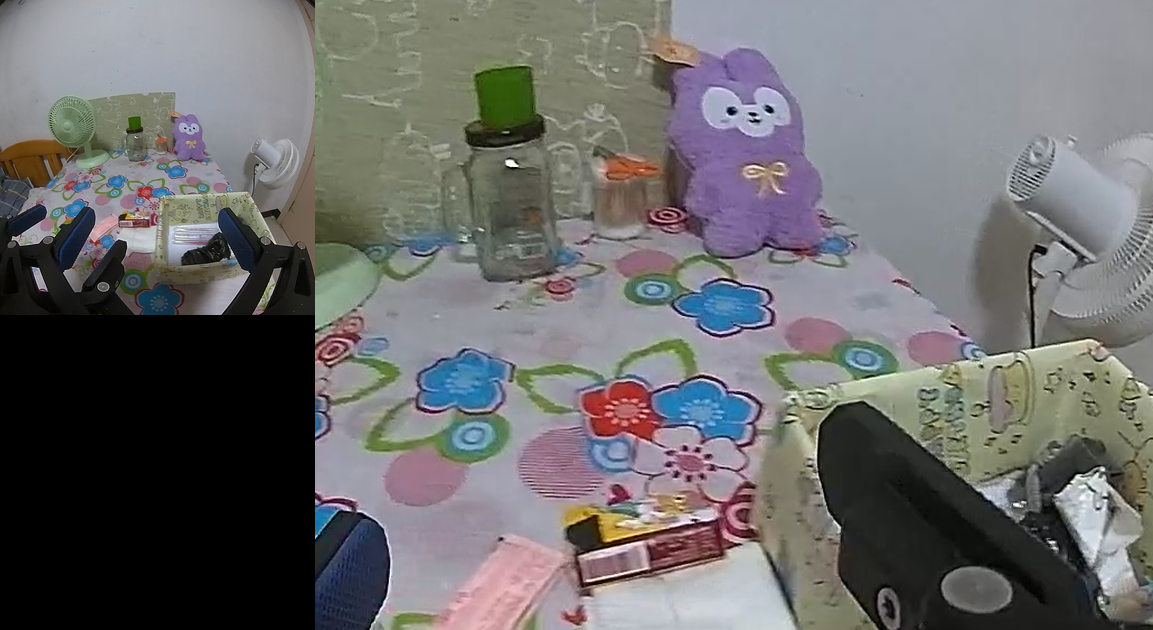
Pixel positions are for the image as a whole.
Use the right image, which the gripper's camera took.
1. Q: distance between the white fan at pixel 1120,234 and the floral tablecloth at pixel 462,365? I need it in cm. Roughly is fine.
74 centimeters
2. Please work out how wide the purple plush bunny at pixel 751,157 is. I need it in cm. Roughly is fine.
14 centimeters
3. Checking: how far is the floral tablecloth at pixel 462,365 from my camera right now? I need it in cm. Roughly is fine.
50 centimeters
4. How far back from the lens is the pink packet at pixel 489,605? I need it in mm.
305 millimeters
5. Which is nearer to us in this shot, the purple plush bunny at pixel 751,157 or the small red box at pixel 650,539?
The small red box
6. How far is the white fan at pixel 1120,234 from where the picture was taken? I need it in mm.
699 millimeters
